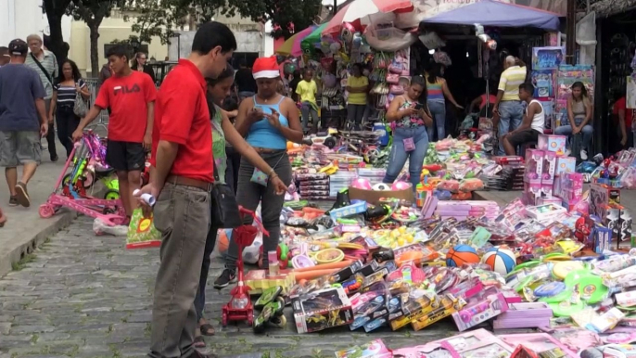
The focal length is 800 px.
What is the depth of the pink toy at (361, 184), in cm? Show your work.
Edges: (350, 184), (372, 187)
True span ≈ 27.9 cm
Span in pixels = √((372 − 350)² + (187 − 184)²) = 22 px
Distance from the camera = focal length × true span ÷ span in pixels = 800 × 27.9 ÷ 22 = 1014.5 cm
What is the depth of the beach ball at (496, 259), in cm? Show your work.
Edges: (484, 254), (514, 268)
True span ≈ 28.4 cm
Span in pixels = √((514 − 484)² + (268 − 254)²) = 33 px
Distance from the camera = focal length × true span ÷ span in pixels = 800 × 28.4 ÷ 33 = 688.5 cm
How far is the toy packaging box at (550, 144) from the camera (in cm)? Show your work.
Edges: (537, 145), (566, 145)
True span ≈ 36.8 cm
Span in pixels = 566 − 537 = 29 px
Distance from the camera = focal length × true span ÷ span in pixels = 800 × 36.8 ÷ 29 = 1015.2 cm
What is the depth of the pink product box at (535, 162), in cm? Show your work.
Edges: (535, 149), (532, 178)
True span ≈ 36.6 cm
Span in pixels = √((535 − 532)² + (178 − 149)²) = 29 px
Distance from the camera = focal length × true span ÷ span in pixels = 800 × 36.6 ÷ 29 = 1009.7 cm
